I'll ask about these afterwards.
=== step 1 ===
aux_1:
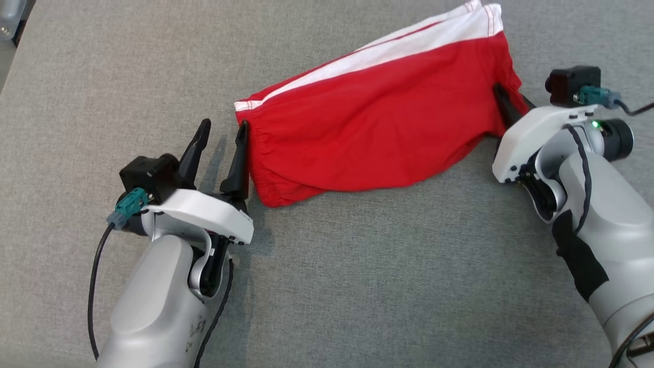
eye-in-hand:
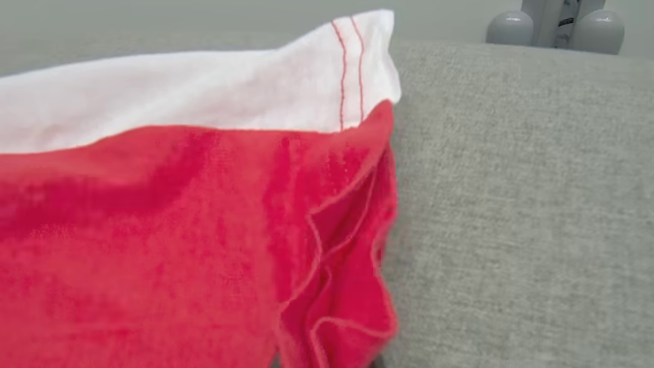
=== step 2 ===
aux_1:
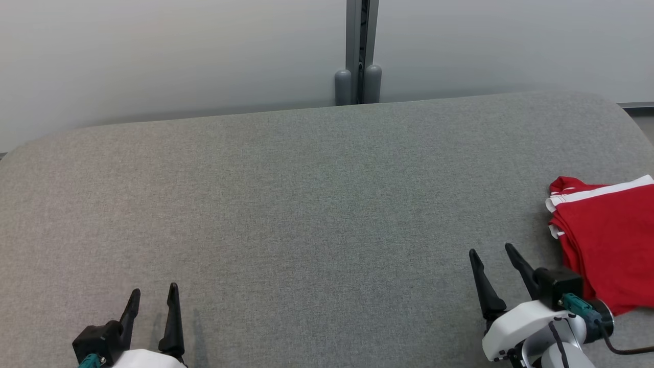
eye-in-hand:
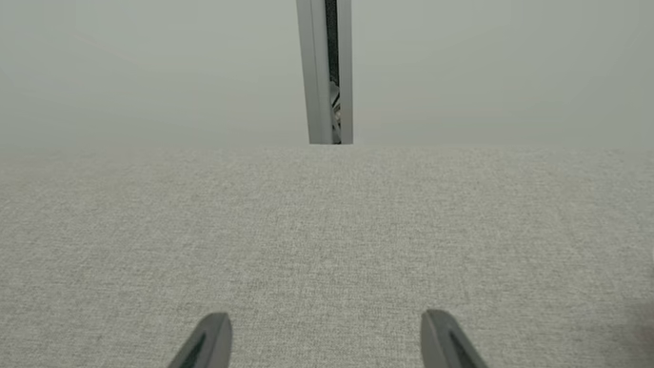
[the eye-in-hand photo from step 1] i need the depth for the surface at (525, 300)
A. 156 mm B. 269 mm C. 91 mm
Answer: C
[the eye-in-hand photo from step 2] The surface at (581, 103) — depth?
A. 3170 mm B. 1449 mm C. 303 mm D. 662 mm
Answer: D
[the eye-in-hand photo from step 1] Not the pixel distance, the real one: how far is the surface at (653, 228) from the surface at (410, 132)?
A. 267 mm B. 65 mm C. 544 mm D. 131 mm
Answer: B
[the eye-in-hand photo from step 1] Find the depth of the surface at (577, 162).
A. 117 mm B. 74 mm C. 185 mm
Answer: A
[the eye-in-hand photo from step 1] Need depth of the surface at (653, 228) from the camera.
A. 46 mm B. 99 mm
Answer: B
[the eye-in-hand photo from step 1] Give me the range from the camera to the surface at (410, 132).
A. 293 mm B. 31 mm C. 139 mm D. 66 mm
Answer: C
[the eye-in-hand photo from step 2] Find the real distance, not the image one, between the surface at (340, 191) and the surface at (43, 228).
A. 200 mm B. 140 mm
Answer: A
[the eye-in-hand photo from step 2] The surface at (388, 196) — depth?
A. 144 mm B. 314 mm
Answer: B
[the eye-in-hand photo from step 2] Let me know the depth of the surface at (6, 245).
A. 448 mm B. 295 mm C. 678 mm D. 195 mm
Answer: B
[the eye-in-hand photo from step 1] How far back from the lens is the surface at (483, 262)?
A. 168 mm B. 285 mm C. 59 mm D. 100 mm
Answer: D
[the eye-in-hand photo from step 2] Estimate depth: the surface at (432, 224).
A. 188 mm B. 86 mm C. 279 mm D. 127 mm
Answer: C
